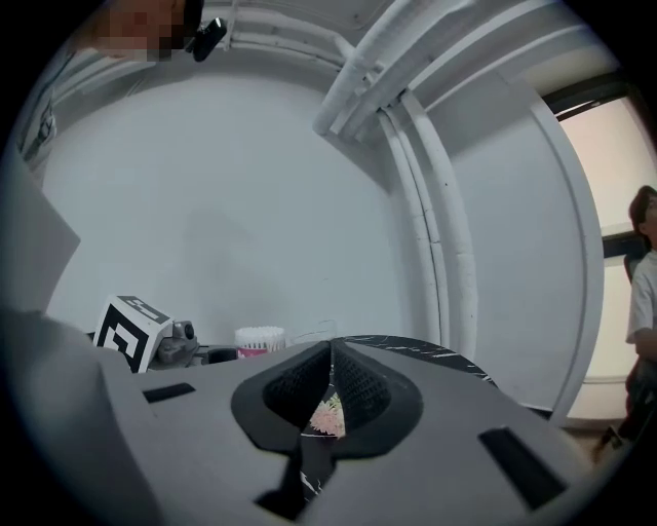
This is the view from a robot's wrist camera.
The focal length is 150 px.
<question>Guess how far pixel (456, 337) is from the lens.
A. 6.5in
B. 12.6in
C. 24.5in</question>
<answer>C</answer>
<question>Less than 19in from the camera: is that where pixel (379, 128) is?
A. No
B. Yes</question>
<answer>A</answer>
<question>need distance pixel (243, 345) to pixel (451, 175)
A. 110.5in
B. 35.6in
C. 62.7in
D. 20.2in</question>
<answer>B</answer>
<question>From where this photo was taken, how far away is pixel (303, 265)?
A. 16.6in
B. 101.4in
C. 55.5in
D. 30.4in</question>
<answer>D</answer>
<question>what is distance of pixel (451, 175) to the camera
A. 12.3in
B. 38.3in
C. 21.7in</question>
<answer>C</answer>
